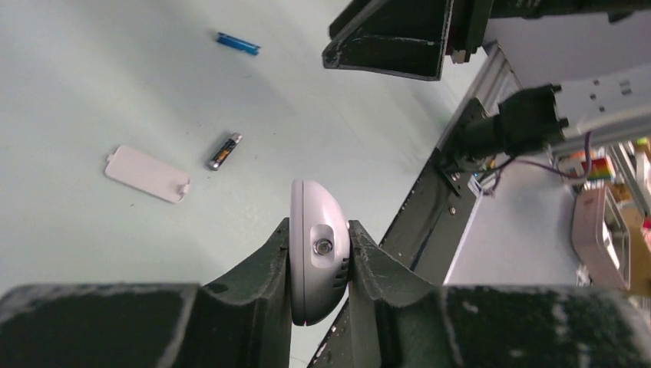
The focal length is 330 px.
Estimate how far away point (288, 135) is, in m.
0.356
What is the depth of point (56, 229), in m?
0.228
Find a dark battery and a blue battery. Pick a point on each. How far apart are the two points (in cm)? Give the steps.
Dark battery: pixel (229, 146), depth ≈ 30.5 cm
Blue battery: pixel (226, 40), depth ≈ 32.5 cm
Offset in the image plane ≈ 10.8 cm
Depth offset = 32.5 − 30.5 = 2.0 cm
Straight-line distance = √(offset in the image plane² + depth offset²) = √(10.8² + 2.0²) = 11.0 cm
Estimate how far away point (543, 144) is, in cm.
43.9
